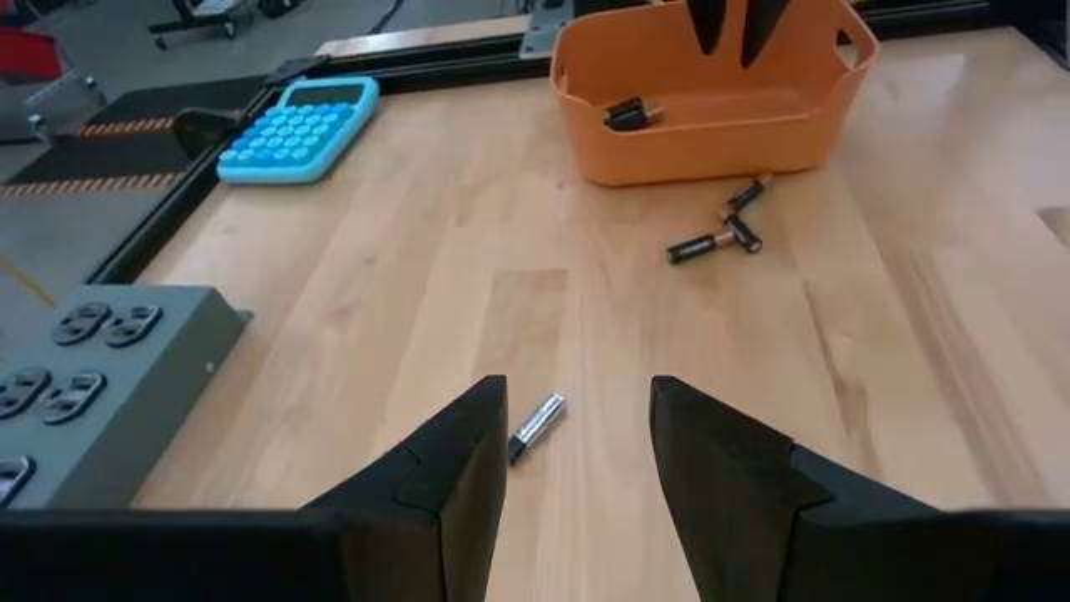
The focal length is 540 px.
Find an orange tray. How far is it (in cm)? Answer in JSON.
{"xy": [778, 124], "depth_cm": 34.1}
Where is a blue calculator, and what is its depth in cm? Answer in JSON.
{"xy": [288, 149], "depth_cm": 47.9}
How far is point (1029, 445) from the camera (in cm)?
22.9
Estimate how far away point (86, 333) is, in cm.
32.1
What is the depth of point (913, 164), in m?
0.36
